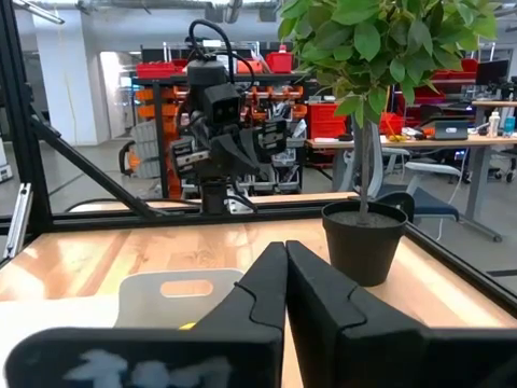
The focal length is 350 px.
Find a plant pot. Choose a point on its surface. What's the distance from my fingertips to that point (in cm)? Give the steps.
Where the fingertips would meet: pixel (283, 255), depth ≈ 10.9 cm
Plant pot: pixel (363, 244), depth ≈ 46.6 cm
Forward = object depth - fingertip depth = 46.6 - 10.9 = 35.7 cm
Right of the fingertips ≈ 14.2 cm
Down from the fingertips ≈ 4.6 cm
Distance = √(forward² + right² + down²) = √(35.7² + 14.2² + 4.6²) = 38.7 cm
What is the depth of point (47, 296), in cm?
48.2
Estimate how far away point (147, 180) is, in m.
3.459
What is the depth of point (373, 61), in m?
0.366
